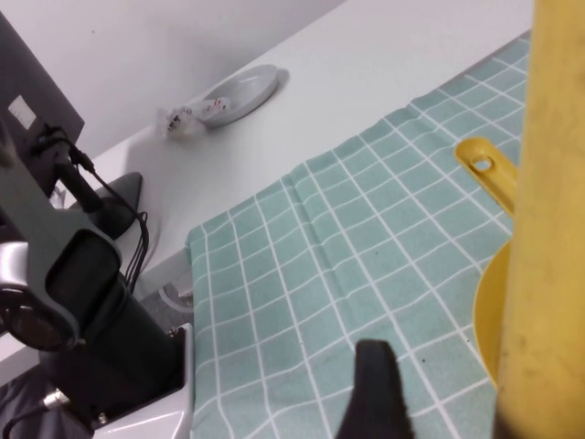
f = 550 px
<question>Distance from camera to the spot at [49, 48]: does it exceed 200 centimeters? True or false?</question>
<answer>False</answer>
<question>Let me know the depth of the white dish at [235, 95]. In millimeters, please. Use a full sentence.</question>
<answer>Relative to the camera, the white dish at [235, 95] sits at a depth of 917 millimeters.</answer>
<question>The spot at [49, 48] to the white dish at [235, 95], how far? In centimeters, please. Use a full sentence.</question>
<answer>From the spot at [49, 48] to the white dish at [235, 95] it is 36 centimeters.</answer>
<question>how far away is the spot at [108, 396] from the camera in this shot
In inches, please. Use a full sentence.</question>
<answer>From where the picture was taken, the spot at [108, 396] is about 18 inches away.</answer>
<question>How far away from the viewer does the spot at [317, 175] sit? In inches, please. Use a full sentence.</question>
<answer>The camera sees the spot at [317, 175] at a depth of 24 inches.</answer>
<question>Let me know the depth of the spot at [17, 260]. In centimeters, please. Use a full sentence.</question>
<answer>Measured from the camera, the spot at [17, 260] is 35 centimeters away.</answer>
